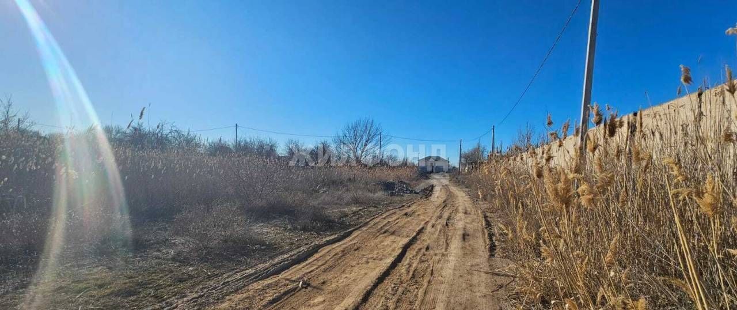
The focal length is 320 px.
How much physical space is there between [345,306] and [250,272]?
1.53 meters

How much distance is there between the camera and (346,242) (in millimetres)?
5508

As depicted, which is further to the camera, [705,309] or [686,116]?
[686,116]

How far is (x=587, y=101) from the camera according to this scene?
17.9ft

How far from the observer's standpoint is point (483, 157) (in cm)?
1508

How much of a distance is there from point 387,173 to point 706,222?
22135 mm

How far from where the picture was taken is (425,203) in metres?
11.4

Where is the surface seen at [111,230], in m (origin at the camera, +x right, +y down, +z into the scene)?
(-4.02, 1.18, 5.03)

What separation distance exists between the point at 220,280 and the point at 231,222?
7.99 ft

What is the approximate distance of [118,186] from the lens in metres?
7.04

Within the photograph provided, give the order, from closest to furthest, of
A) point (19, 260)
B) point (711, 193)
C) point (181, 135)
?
point (711, 193), point (19, 260), point (181, 135)

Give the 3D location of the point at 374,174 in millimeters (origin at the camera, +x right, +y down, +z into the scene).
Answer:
(386, 1267, 20500)

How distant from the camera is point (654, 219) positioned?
2.17 meters

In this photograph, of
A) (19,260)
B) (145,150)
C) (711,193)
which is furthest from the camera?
(145,150)

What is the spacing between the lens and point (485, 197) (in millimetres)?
11070

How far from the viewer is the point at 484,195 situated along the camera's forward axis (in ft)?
35.4

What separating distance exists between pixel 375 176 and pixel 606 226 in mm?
17820

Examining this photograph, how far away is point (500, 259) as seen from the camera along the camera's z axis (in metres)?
4.44

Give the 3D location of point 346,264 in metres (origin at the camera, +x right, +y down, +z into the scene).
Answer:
(-0.29, 1.46, 4.27)

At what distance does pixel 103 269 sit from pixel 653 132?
5.72m

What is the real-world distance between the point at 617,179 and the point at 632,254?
56cm

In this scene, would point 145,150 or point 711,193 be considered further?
point 145,150
